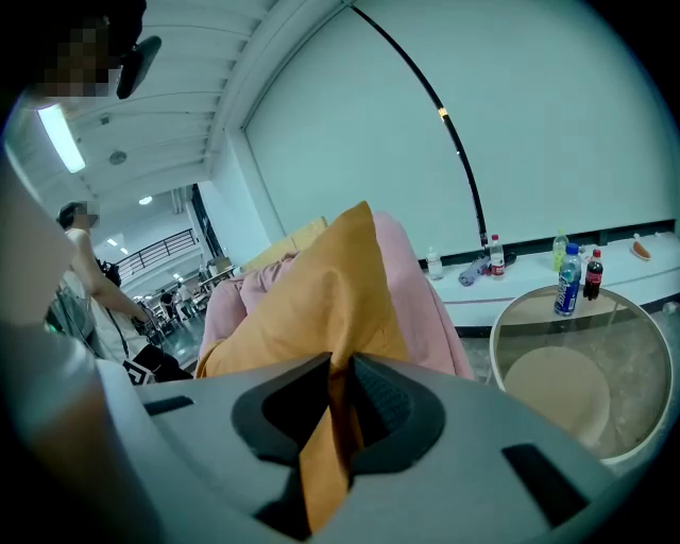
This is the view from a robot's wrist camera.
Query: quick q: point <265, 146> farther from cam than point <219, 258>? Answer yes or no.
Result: No.
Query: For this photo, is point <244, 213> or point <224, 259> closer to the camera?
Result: Point <244, 213>.
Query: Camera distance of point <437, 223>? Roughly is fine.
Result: 0.9 m.
